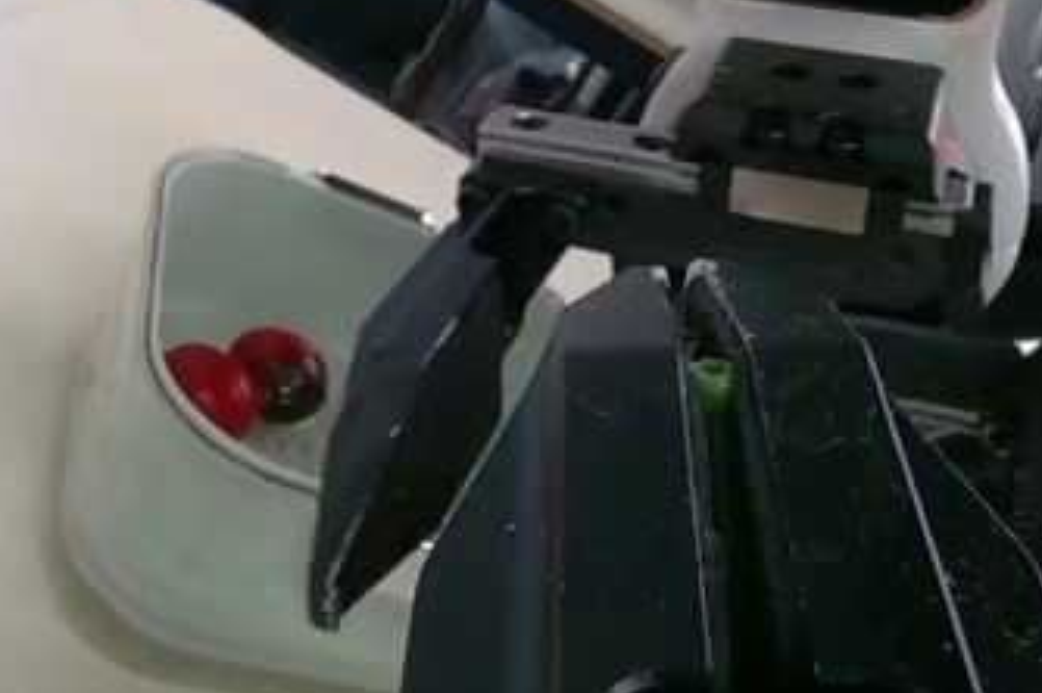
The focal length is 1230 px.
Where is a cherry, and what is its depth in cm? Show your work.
Pixel: (291, 369)
Edge pixels: (262, 328), (308, 416)
Span in pixels = √((308 − 262)² + (416 − 328)²) = 99 px
Physical span ≈ 3.1 cm
Distance = focal length × physical span / span in pixels = 1230 × 3.1 / 99 = 38.5 cm
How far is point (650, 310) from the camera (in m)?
0.08
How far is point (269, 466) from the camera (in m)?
0.27
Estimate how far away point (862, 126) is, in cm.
17.3
